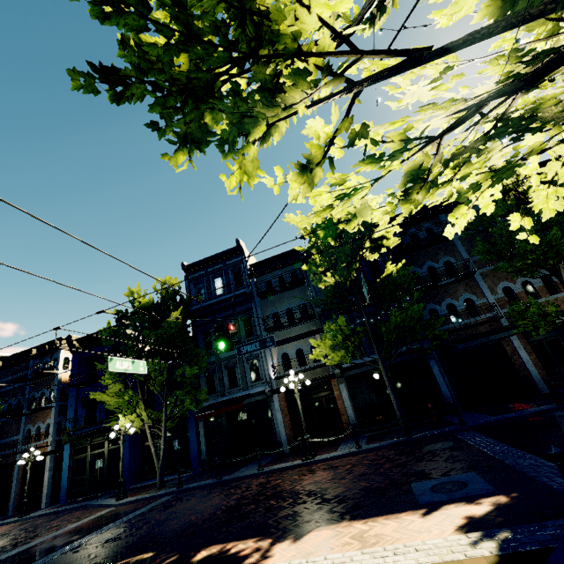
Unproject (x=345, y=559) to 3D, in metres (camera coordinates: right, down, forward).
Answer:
(0.92, 3.98, 4.05)

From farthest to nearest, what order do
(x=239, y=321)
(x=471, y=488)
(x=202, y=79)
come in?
(x=239, y=321)
(x=471, y=488)
(x=202, y=79)

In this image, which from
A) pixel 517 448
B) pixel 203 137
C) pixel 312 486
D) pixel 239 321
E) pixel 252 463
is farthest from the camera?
pixel 239 321

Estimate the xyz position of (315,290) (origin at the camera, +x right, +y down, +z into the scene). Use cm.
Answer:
(219, 55, 1866)

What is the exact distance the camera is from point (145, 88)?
5.74 feet

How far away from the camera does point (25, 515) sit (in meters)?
16.7

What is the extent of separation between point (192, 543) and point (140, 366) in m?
6.01

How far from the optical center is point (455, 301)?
1619 centimetres

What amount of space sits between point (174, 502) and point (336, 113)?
1392cm

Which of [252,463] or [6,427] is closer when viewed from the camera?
[252,463]

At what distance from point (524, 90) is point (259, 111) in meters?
1.68

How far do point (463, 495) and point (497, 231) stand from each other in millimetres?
11267

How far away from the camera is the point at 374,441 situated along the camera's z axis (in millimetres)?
12117

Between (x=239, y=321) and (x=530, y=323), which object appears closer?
(x=530, y=323)

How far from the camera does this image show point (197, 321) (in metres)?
21.1

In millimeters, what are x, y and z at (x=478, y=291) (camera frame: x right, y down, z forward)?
(11158, 527, 16047)

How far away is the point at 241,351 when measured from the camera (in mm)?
11789

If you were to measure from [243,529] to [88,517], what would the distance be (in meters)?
10.6

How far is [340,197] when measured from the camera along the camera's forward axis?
262 centimetres

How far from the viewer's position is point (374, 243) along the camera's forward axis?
13203 mm

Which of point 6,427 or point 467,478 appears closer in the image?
point 467,478

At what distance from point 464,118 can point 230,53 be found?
1.67 metres

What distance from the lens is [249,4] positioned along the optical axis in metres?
1.63
